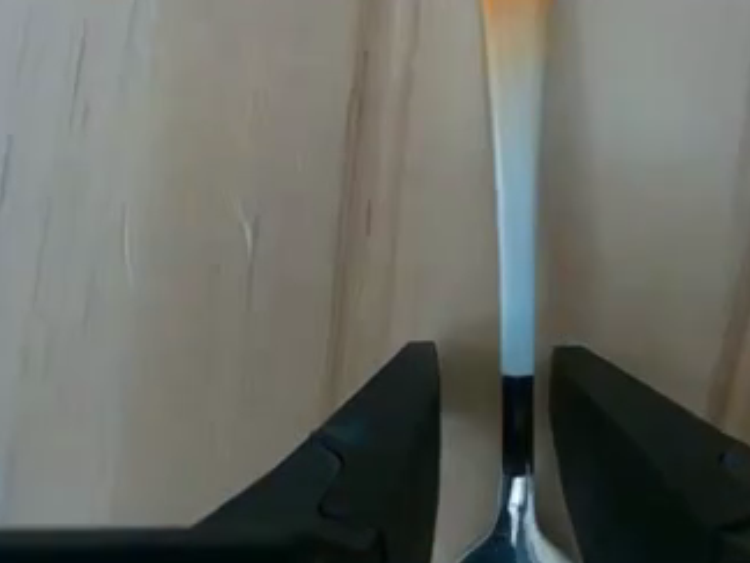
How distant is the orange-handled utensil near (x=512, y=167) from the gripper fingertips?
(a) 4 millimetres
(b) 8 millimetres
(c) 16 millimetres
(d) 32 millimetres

d

